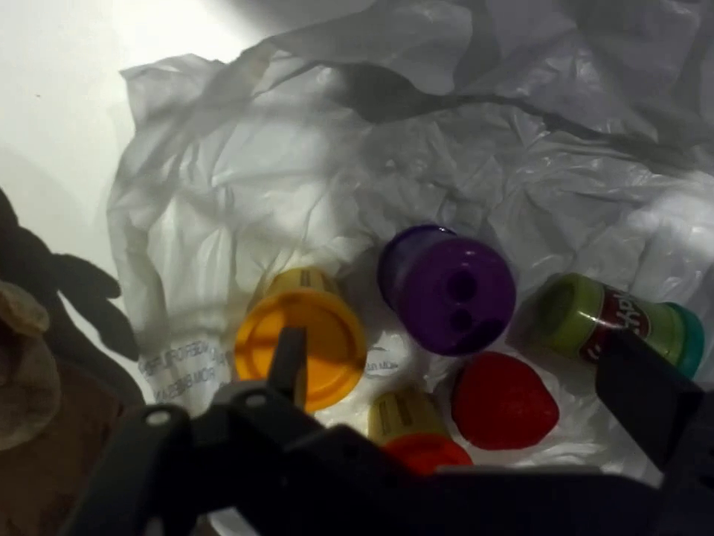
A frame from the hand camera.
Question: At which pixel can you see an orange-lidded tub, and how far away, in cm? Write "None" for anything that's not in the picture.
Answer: (338, 327), 21 centimetres

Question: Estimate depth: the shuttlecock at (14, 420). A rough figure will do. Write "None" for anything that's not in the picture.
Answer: None

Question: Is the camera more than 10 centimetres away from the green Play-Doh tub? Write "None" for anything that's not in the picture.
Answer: Yes

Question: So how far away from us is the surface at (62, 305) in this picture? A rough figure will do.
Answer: 26 centimetres

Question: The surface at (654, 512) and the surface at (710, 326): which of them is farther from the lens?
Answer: The surface at (710, 326)

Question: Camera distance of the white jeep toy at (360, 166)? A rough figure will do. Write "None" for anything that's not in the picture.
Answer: None

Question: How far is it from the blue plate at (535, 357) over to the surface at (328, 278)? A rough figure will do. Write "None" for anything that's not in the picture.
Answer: None

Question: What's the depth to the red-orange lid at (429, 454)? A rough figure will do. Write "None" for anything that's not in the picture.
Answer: 23 centimetres

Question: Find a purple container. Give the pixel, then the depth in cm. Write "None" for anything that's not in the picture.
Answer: (458, 293), 20 centimetres

